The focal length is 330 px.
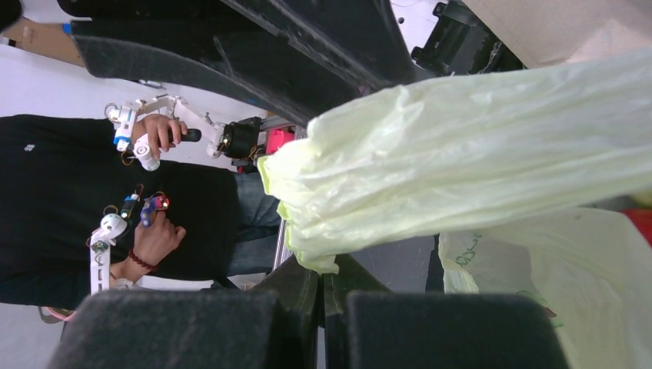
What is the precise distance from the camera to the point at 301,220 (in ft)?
0.283

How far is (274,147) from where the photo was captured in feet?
3.123

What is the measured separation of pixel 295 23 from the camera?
0.317 feet

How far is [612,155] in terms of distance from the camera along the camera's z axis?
0.075 meters

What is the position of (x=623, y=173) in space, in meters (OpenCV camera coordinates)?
(0.067, -0.003, 0.075)

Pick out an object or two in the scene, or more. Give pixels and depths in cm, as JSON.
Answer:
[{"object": "grocery bag", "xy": [461, 154], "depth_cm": 7.9}]

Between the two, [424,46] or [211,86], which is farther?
[424,46]

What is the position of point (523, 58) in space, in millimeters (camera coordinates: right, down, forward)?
(213, -139, 355)

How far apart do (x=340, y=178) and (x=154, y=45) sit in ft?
0.310

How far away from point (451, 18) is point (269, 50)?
0.271 metres

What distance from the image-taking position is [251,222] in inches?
43.75

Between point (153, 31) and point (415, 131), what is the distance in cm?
11.0

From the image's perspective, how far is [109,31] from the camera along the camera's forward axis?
123mm

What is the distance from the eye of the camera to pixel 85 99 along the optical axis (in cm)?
169.3

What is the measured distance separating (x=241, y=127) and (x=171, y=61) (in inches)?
35.52

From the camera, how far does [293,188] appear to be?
8.7 centimetres

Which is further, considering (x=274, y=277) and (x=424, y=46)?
(x=424, y=46)

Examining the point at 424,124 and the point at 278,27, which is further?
the point at 278,27
